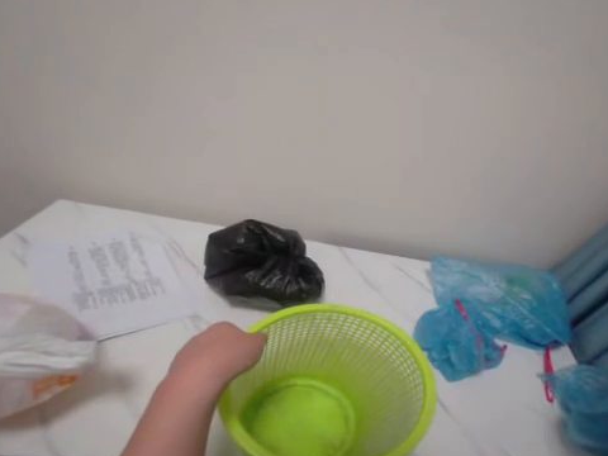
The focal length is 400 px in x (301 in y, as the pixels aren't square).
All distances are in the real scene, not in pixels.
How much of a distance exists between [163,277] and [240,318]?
18.6 centimetres

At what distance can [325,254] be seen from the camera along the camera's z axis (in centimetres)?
101.5

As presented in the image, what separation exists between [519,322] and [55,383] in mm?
785

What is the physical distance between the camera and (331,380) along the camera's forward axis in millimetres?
672

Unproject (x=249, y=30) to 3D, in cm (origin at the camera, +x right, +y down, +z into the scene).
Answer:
(-23.7, -118.2, 184.8)

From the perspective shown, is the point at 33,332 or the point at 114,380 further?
the point at 114,380

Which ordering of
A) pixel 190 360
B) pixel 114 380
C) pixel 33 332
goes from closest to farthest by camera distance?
pixel 190 360, pixel 33 332, pixel 114 380

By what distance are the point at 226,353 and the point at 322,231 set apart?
1.338 meters

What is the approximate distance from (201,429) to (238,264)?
436mm

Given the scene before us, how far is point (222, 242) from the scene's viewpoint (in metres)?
0.746

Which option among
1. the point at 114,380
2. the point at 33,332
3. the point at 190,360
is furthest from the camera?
the point at 114,380

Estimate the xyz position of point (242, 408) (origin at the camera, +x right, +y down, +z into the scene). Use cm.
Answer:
(-8.5, 35.4, 62.7)

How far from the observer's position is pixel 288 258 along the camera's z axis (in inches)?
30.09

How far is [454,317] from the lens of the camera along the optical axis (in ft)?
2.413

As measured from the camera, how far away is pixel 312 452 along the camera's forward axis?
1.961 feet

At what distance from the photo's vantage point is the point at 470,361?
0.693m

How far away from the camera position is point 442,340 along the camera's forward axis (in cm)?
72.2

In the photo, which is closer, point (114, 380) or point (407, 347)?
point (407, 347)

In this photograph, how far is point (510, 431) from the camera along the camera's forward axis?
2.117 feet

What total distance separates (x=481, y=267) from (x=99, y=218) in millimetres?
862

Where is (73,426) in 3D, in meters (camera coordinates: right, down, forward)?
(-0.297, 0.349, 0.604)

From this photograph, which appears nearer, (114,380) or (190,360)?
(190,360)

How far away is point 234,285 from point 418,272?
0.459m
